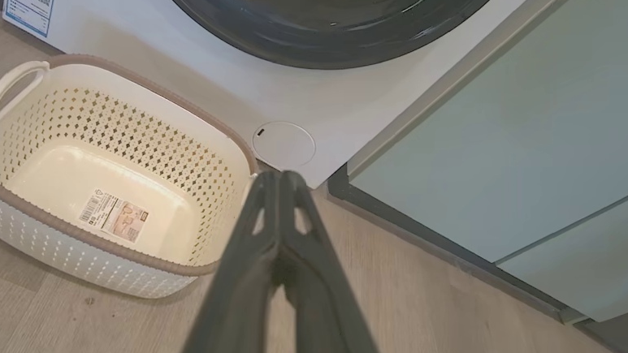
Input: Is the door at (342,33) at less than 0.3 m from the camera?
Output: nope
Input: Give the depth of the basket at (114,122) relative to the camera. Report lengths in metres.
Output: 0.544 m
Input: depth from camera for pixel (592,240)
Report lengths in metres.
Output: 0.834 m
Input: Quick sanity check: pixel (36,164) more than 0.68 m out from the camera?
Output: nope
